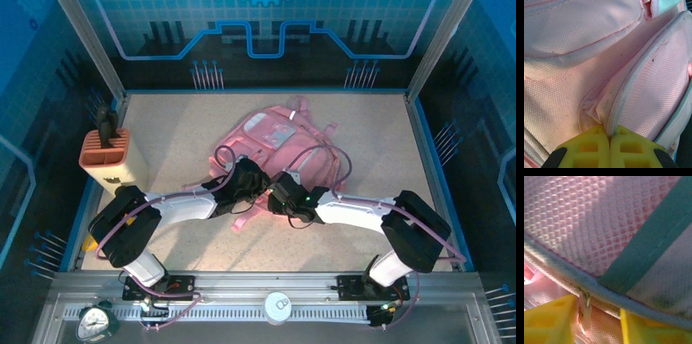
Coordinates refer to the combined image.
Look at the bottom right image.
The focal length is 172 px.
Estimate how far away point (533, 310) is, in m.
0.073
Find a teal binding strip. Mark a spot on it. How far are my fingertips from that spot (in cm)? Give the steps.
Where the fingertips would meet: pixel (598, 304), depth ≈ 9.3 cm
Teal binding strip: pixel (665, 217), depth ≈ 5.7 cm
Forward = object depth − fingertip depth = 5.7 − 9.3 = -3.6 cm
Right of the fingertips ≈ 2.2 cm
Down from the fingertips ≈ -4.2 cm
Total distance = √(forward² + right² + down²) = √((-3.6)² + 2.2² + (-4.2)²) = 6.0 cm
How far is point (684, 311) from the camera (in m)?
0.063
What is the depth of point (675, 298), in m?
0.064
